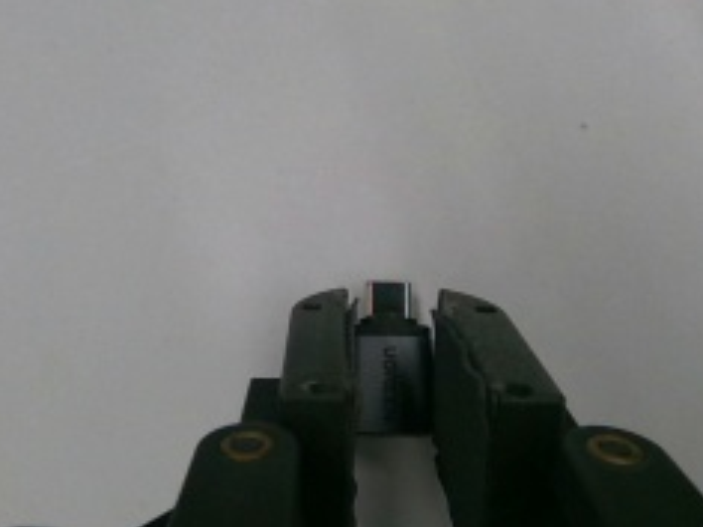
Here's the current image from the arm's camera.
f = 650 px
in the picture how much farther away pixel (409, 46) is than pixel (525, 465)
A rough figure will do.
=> 67 millimeters behind.
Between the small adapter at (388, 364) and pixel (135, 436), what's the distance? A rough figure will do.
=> ~51 millimeters
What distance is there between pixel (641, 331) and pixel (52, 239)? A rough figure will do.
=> Somewhere around 111 millimeters.
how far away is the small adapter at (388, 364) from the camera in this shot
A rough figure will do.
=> That's 89 millimeters.
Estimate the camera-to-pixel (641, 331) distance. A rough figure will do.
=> Around 116 millimeters.
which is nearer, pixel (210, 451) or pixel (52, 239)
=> Pixel (210, 451) sits closer.
